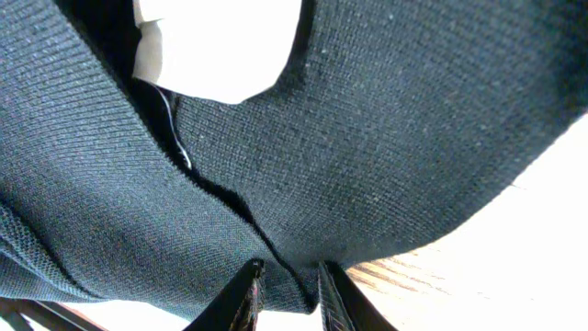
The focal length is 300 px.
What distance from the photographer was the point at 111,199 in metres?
0.109

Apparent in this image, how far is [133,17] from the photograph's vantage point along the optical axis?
0.255ft

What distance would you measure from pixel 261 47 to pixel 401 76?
33 mm

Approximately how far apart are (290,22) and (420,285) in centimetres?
8.3

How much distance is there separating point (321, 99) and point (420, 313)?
76 mm

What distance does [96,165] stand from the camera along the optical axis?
0.321 ft

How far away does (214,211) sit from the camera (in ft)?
0.321

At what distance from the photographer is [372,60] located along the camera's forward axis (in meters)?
0.066

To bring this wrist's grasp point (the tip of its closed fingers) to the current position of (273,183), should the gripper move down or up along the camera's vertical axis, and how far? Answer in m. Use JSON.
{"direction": "up", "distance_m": 0.030}

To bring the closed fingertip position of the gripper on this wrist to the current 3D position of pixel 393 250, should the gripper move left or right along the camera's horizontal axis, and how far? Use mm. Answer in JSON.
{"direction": "right", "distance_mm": 30}

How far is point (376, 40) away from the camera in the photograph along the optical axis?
6.4 cm

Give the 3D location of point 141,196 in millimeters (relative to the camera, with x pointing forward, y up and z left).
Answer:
(104, -11, 53)

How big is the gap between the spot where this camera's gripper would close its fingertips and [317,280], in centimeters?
1.3

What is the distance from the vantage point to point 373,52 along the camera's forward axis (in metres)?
0.065

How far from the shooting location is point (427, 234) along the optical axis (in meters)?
0.081

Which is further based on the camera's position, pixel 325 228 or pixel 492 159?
pixel 325 228

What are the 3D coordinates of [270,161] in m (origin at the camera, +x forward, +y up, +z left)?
(0.082, 0.001, 0.006)

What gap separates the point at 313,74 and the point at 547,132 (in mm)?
51

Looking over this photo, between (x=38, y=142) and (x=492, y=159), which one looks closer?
(x=492, y=159)

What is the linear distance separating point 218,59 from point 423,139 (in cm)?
5.4

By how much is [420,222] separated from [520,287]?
31 mm

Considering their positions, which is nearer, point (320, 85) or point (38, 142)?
point (320, 85)

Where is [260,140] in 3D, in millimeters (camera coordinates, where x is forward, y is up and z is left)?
(81, 7, 8)

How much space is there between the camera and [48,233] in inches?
4.81

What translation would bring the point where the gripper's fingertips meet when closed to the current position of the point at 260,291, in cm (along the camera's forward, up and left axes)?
(0.5, -0.7, 1.0)
